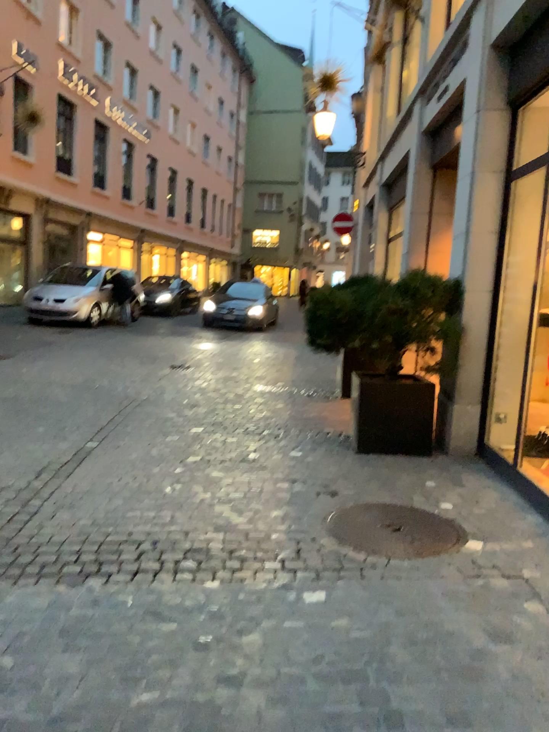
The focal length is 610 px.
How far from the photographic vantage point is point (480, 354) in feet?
15.4

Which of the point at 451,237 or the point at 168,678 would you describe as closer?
the point at 168,678

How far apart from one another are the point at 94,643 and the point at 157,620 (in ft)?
0.84

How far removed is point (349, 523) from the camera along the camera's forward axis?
3.41 meters

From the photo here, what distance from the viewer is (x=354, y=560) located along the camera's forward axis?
296 cm

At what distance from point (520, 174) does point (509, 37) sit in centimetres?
92

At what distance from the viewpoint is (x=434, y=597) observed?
103 inches

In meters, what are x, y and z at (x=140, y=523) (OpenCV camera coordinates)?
(-0.73, 0.90, 3.32)

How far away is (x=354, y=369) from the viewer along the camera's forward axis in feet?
15.8

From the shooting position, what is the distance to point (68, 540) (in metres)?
3.08

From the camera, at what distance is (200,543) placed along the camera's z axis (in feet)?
10.1

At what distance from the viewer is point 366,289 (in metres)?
4.79

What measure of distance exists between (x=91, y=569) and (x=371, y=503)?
5.75 ft

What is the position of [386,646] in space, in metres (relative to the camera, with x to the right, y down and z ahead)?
(0.42, 1.06, 2.24)

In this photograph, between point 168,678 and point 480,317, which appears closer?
point 168,678

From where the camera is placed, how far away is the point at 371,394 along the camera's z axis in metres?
4.79

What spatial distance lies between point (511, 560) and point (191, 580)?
158 centimetres

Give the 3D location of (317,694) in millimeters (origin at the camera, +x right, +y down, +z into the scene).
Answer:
(141, 1080, 1944)

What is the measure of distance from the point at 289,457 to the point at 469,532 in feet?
5.60

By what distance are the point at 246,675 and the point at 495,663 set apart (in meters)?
0.89
